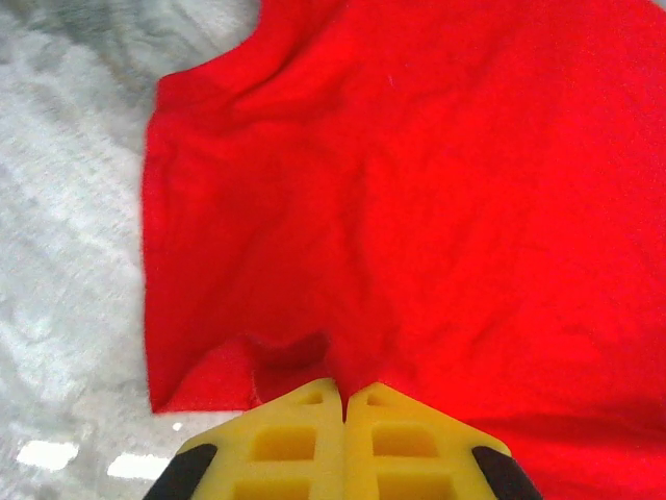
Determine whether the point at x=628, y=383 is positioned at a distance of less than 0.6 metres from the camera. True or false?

True

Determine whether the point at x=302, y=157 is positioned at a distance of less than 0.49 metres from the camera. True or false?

True

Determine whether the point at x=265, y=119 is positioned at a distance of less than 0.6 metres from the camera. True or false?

True

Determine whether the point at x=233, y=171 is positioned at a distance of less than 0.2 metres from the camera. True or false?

False

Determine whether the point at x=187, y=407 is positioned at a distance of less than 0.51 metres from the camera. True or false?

True

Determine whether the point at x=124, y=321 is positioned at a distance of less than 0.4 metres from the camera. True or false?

True

